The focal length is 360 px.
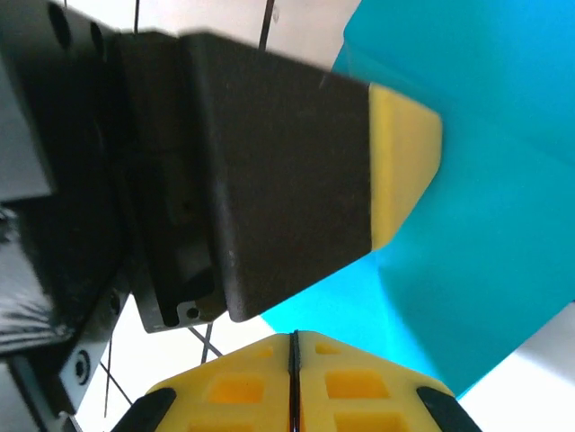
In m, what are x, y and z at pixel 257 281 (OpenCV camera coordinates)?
(-0.006, 0.013, 0.075)

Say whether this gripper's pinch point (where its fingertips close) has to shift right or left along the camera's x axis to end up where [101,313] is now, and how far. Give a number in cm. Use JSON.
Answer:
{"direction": "left", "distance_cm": 3.7}

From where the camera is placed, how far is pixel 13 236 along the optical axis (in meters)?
0.043

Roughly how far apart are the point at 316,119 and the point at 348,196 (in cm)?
1.7

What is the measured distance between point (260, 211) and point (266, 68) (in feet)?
0.085

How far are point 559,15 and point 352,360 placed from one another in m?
0.092

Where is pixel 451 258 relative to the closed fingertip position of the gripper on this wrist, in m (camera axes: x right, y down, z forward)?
(0.046, -0.023, 0.011)

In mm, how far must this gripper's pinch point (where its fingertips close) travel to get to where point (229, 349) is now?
92

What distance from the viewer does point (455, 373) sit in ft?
0.348

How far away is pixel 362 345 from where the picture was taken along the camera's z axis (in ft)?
0.412

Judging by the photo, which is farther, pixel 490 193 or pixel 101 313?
pixel 490 193

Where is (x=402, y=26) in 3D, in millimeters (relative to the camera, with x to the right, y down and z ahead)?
(34, -57, 105)

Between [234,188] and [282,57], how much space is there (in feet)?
0.081

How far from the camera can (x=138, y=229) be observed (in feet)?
0.237

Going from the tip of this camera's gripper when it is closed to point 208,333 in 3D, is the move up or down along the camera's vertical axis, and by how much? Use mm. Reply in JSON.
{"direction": "down", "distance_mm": 24}

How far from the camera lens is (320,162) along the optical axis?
0.069m

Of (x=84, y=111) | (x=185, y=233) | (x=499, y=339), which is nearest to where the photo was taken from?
(x=84, y=111)

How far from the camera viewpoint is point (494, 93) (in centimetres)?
9.2

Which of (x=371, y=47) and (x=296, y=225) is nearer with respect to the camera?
(x=296, y=225)

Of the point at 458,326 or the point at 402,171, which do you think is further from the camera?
the point at 458,326

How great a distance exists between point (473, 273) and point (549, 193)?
0.028 meters

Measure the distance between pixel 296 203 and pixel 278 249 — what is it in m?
0.010

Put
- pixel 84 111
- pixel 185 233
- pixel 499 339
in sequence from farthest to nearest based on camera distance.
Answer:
pixel 499 339, pixel 185 233, pixel 84 111

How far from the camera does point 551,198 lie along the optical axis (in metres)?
0.087

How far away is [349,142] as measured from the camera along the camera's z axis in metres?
0.070

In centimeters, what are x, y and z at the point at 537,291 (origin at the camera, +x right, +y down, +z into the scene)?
(6.5, 1.8, 9.1)

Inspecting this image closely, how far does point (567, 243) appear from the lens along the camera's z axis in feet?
0.282
